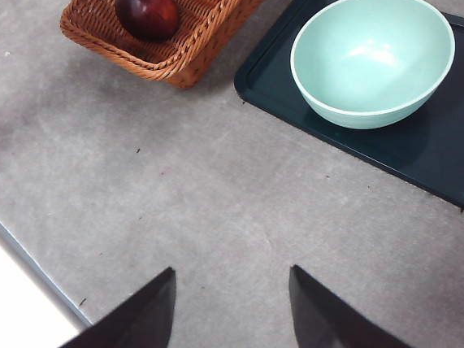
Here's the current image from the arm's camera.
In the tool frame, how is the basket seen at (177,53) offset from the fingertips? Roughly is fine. In the gripper's frame, the offset from the fingertips to the basket seen at (177,53) is 5 centimetres left, 7 centimetres up and 26 centimetres forward.
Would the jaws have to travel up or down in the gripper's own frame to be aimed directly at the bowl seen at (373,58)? To aim directly at the bowl seen at (373,58), the end effector must shift, in its own frame, up.
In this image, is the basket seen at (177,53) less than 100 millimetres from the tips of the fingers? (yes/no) No.
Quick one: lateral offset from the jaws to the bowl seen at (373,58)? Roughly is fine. With respect to the gripper tips, the lateral displacement of the bowl seen at (373,58) is 13 centimetres right.
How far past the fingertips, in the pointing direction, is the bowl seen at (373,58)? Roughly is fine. The approach depth from the fingertips to the bowl seen at (373,58) is about 26 centimetres.
